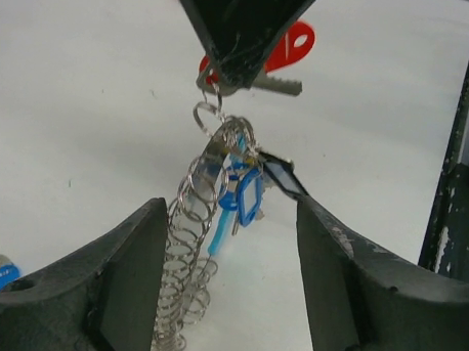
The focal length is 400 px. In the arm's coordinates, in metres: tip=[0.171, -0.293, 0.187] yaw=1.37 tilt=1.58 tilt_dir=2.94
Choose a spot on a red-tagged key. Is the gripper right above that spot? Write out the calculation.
Red-tagged key: at (297, 42)
Going straight down, the gripper lands at: (239, 340)
Offset right in the picture ≈ 0.029 m
Offset up in the picture ≈ 0.062 m
Picture right, in the arm's axes = (cos(yaw), sin(yaw)) = (cos(1.37), sin(1.37)) = (0.199, 0.980)
Picture up, in the arm's axes = (-sin(yaw), cos(yaw)) = (-0.980, 0.199)
Move = offset right × picture right + offset up × picture up = 0.029 × (0.199, 0.980) + 0.062 × (-0.980, 0.199) = (-0.055, 0.041) m
Goal = tip + move = (0.171, -0.293) + (-0.055, 0.041) = (0.116, -0.252) m
Distance to move = √((-0.055)² + 0.041²) = 0.069 m
Lined up (within 0.02 m)? 0.069 ≥ 0.02, so no
